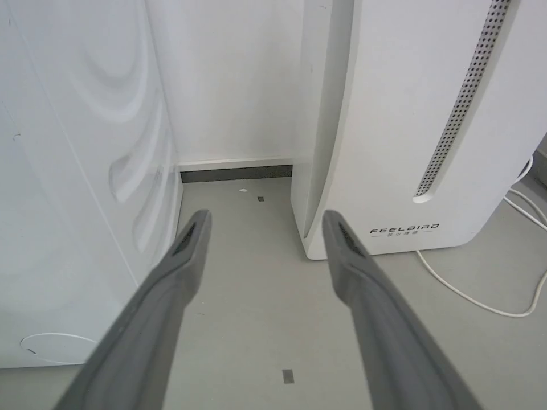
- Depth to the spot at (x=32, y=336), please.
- 35.0 cm
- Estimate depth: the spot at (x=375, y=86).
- 35.9 cm
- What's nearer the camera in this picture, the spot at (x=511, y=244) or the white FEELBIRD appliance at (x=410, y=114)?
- The white FEELBIRD appliance at (x=410, y=114)
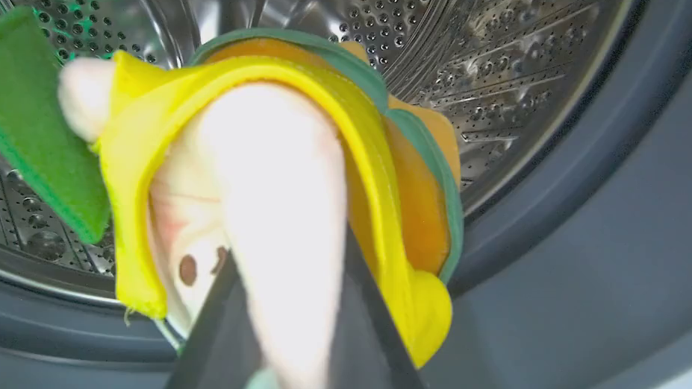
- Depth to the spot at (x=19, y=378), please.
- 12.9 cm
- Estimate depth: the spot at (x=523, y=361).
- 13.6 cm
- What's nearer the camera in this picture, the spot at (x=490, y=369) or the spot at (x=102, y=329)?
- The spot at (x=490, y=369)
